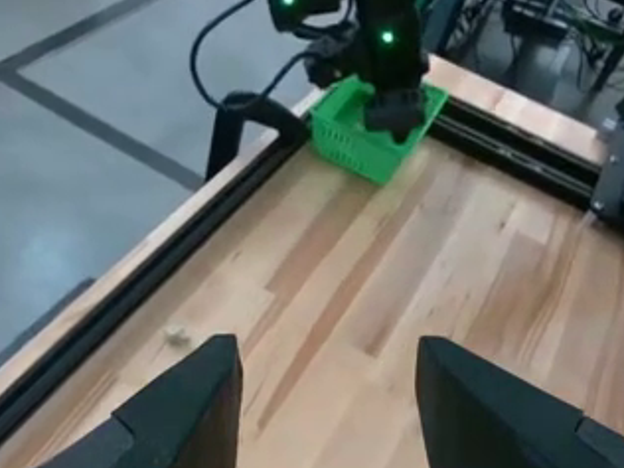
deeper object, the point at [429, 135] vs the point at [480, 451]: the point at [429, 135]
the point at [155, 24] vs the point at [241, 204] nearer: the point at [241, 204]
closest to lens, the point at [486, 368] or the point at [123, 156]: the point at [486, 368]
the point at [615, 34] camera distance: 273.9 cm
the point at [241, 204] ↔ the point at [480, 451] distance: 55.3 cm
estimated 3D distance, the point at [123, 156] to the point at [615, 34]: 209.4 cm
